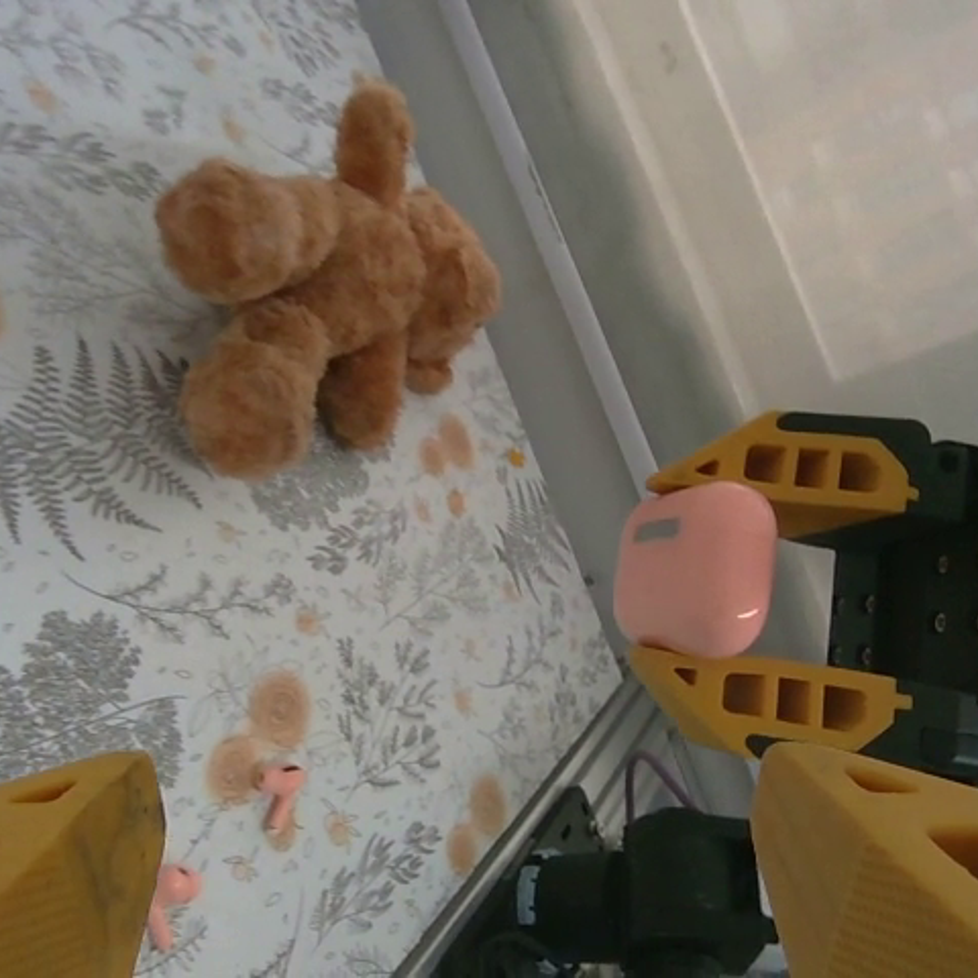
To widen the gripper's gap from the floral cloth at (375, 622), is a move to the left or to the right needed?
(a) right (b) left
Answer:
(a)
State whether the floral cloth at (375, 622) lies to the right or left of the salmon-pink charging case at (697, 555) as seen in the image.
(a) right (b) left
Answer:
(b)
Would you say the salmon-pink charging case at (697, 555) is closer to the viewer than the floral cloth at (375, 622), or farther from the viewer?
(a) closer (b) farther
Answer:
(a)
